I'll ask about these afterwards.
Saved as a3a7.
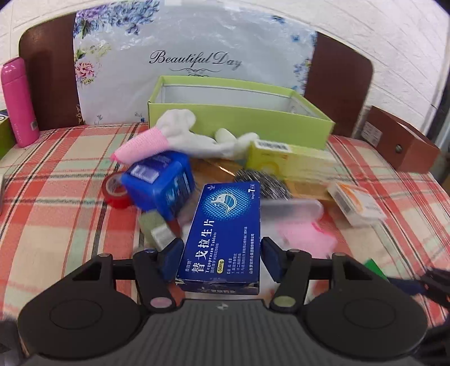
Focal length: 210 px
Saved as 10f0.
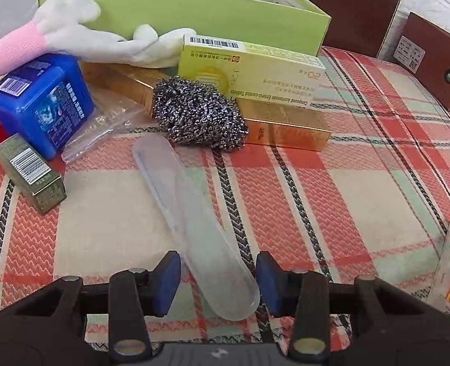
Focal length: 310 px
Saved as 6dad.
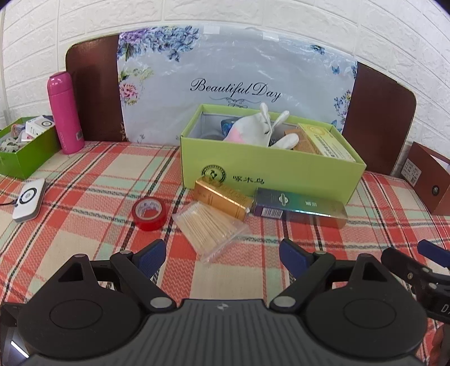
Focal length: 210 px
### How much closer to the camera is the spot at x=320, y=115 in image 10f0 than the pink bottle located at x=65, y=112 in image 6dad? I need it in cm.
8.6 centimetres

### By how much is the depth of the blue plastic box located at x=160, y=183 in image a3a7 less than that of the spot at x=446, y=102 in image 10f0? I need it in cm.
21.6 centimetres

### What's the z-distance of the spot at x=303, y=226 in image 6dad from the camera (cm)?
28.0 centimetres

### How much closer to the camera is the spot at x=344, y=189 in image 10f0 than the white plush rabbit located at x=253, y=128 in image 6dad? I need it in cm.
9.6 centimetres

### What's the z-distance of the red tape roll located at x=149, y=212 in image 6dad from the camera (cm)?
26.6 centimetres

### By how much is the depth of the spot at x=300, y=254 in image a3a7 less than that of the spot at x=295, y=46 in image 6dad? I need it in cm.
20.3 centimetres

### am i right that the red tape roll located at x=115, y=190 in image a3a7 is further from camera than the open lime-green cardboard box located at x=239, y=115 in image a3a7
no

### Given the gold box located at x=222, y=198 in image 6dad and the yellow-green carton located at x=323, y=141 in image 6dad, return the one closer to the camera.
the gold box

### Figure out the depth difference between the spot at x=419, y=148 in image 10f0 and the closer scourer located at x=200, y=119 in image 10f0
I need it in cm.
10.8 centimetres

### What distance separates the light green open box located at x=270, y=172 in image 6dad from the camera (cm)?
28.2 centimetres

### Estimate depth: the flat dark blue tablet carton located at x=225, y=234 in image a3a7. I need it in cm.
13.4 centimetres

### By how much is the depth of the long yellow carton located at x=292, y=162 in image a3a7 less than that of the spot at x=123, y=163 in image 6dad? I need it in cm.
11.5 centimetres

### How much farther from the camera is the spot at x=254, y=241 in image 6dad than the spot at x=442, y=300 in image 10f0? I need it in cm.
9.8 centimetres

